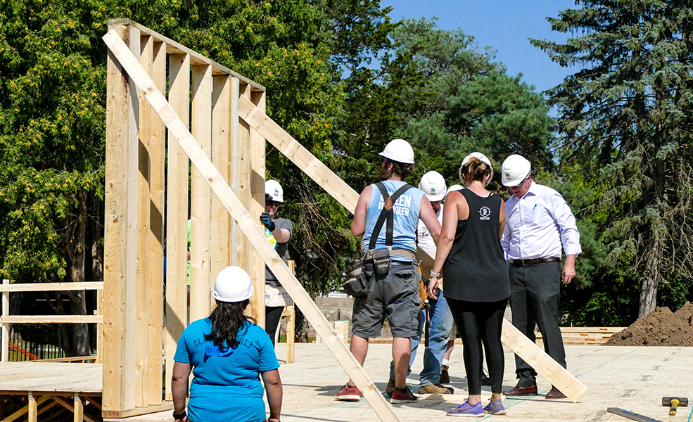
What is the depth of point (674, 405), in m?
5.574
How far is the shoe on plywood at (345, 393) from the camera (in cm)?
598.8
